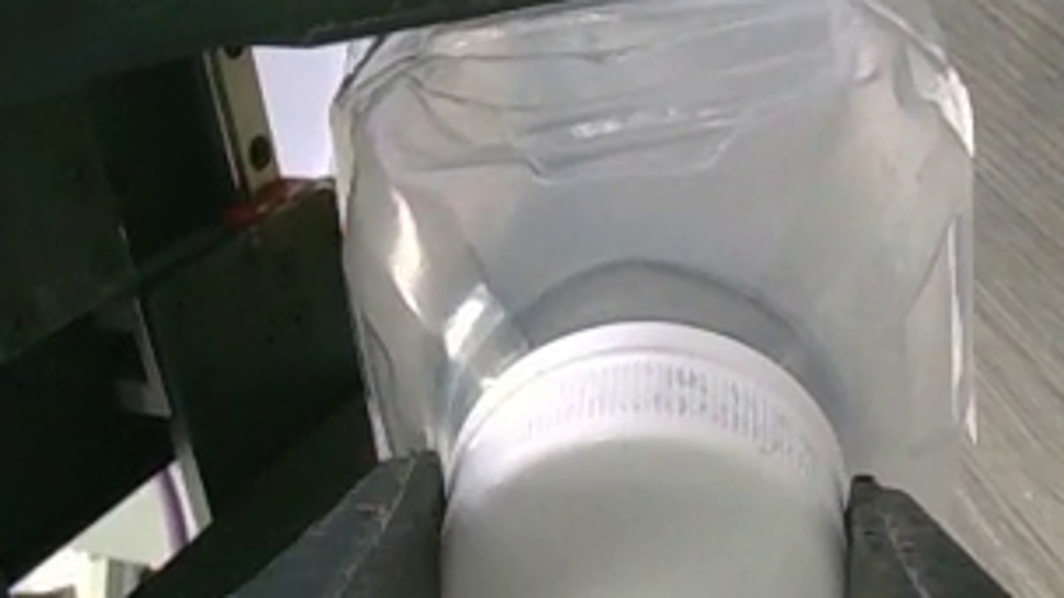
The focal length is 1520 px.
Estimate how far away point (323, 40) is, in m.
0.198
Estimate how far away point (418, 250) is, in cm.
16.9
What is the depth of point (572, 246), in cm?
16.7
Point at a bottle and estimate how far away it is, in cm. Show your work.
Pixel: (652, 169)
Endpoints: (357, 325), (968, 278)
Size in the image = √((968 - 357)² + (325 - 278)²) = 613 px
Actual size ≈ 7.3 cm
Depth = focal length · actual size / size in the image = 1520 · 7.3 / 613 = 18.1 cm
